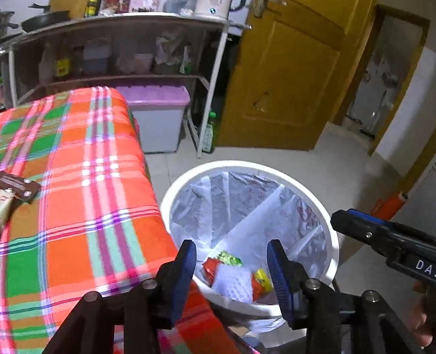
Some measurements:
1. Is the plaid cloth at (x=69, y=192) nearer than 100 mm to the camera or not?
no
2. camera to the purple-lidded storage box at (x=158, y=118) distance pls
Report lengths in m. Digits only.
0.934
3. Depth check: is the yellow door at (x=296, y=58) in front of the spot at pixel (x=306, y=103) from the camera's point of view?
yes
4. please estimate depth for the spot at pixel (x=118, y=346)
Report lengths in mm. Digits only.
85
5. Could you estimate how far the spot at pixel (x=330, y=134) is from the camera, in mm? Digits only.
2021
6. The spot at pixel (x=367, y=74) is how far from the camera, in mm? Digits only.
2012
